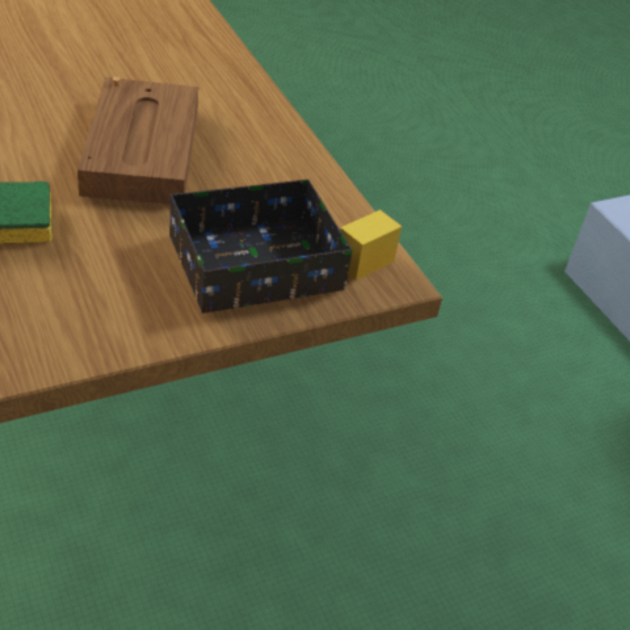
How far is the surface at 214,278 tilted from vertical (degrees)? 0 degrees
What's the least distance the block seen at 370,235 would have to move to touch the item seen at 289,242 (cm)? 0.5cm
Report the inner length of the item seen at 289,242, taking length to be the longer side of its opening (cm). 14.4cm
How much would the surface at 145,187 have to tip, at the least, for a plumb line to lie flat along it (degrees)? 0 degrees
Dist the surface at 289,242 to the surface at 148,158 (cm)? 17.7cm
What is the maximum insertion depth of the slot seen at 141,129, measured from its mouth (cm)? 0.5cm
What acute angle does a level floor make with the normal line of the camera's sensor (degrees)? 42 degrees
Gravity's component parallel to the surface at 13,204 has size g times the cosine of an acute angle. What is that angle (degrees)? 90 degrees
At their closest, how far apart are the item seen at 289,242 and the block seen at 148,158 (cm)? 4.7cm
